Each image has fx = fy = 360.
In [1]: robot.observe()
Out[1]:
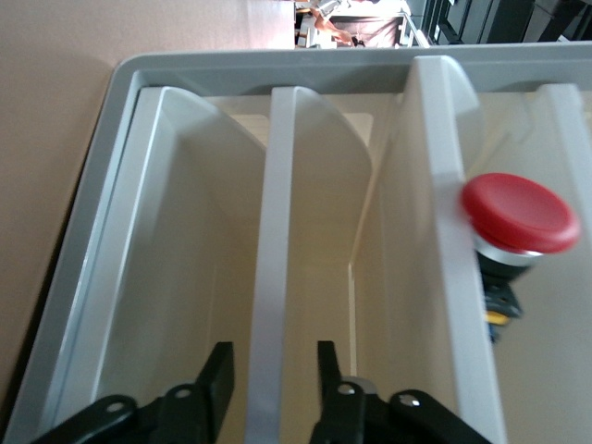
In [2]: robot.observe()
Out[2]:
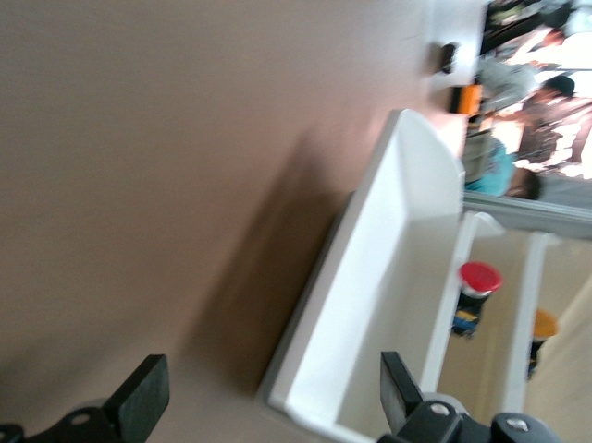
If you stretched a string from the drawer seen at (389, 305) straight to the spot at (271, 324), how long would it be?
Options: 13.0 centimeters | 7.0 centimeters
13.0 centimeters
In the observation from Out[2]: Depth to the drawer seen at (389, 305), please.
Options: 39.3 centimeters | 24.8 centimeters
39.3 centimeters
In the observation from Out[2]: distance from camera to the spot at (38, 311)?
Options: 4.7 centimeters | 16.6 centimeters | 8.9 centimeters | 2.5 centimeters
16.6 centimeters
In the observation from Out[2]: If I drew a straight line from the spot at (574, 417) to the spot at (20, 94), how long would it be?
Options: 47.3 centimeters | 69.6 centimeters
47.3 centimeters
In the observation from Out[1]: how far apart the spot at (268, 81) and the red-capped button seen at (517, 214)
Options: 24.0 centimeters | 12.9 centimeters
12.9 centimeters
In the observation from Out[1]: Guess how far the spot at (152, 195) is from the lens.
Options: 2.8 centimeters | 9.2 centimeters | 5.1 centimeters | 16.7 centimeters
16.7 centimeters
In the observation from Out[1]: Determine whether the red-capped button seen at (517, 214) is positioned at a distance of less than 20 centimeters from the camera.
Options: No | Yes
Yes
